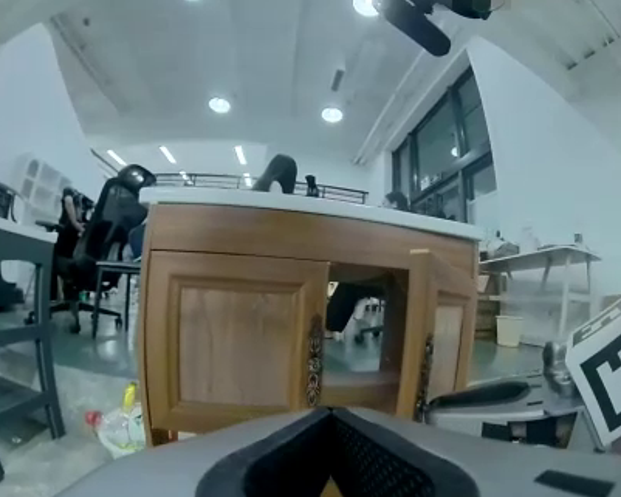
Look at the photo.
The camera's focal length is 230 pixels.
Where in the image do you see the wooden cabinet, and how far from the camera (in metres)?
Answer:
column 239, row 349, 0.3 m
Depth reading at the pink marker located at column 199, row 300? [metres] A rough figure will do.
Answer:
I'd need a view that shows the pink marker, and this one doesn't.
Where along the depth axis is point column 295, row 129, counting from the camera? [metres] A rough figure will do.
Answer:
6.1 m.
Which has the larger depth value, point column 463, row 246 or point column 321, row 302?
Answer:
Point column 463, row 246 is farther.
